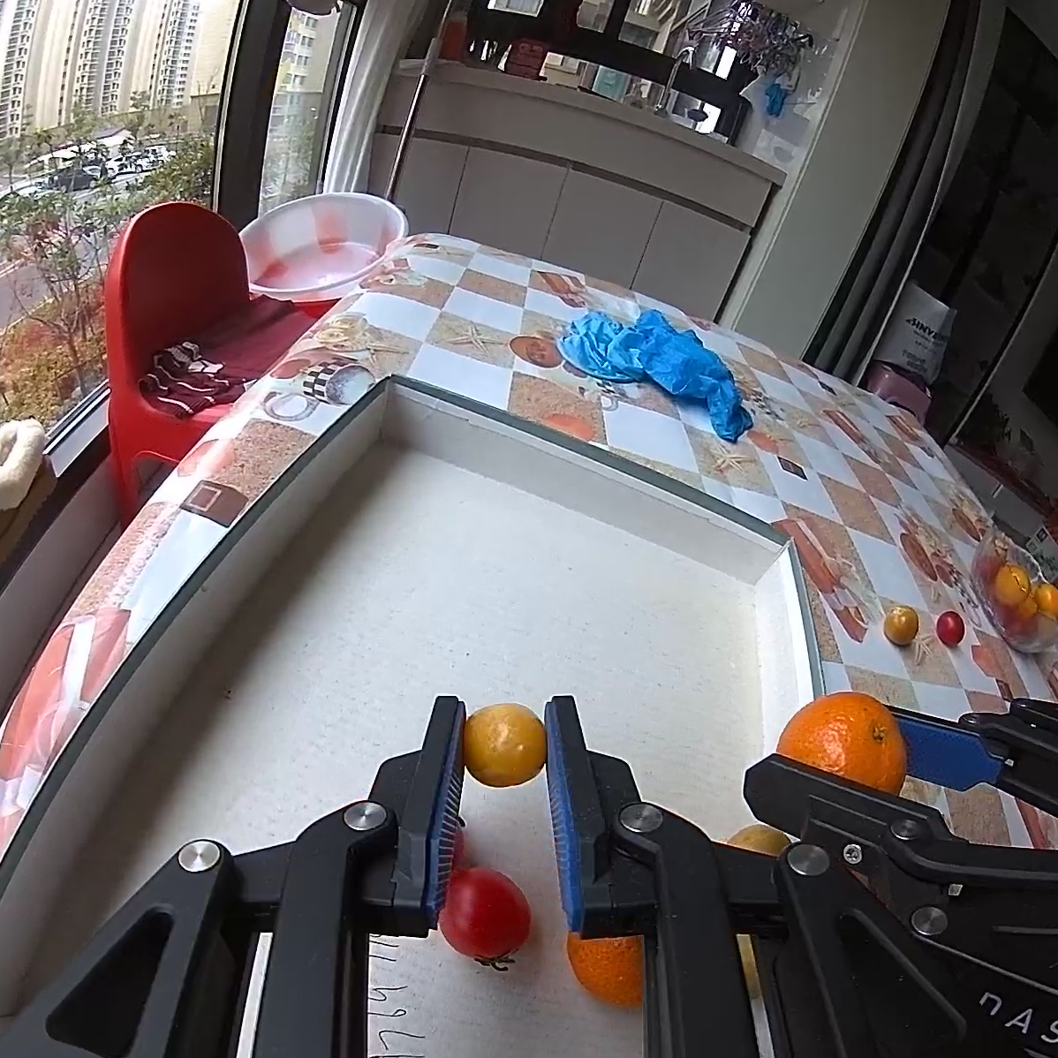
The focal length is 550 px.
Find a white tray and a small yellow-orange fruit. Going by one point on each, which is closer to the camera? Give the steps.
White tray: pixel (555, 491), depth ≈ 25.7 cm
Small yellow-orange fruit: pixel (503, 744), depth ≈ 11.1 cm
Compare the depths: 11.1 < 25.7
Answer: small yellow-orange fruit
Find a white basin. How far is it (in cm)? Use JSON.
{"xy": [325, 244], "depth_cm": 109.3}
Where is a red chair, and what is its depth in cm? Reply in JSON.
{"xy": [166, 323], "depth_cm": 65.5}
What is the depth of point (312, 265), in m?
1.064
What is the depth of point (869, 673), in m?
0.241
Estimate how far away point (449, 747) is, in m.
0.104
